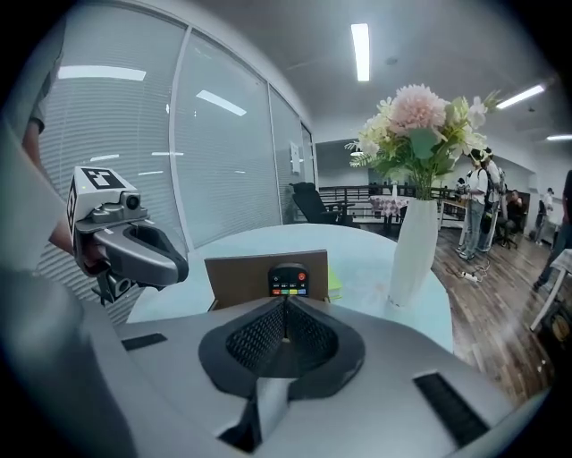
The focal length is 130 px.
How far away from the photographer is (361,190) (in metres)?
3.530

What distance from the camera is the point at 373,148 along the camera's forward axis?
122 mm

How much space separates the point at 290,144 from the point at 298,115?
0.883m

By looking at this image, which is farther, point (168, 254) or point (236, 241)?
point (236, 241)

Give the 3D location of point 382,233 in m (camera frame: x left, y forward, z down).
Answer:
(-1.953, 2.434, 0.080)

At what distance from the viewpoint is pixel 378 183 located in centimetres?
343.8

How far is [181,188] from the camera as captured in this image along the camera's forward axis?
0.598 metres

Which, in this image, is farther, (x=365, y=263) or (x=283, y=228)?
(x=283, y=228)

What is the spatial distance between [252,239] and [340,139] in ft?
11.153

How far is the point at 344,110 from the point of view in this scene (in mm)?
2440

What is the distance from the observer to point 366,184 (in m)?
3.555

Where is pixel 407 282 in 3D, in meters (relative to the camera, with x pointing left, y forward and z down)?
(-0.220, 0.189, 0.095)

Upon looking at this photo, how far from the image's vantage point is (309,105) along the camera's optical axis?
2640 millimetres

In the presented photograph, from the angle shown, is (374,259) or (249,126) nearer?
(374,259)

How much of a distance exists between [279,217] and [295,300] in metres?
1.532

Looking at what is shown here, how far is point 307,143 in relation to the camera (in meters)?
2.666

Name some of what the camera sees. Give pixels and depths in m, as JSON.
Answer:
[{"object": "container", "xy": [266, 279], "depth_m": 0.158}, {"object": "black remote control", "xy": [288, 279], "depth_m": 0.142}]

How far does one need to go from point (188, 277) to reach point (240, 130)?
1.124 metres
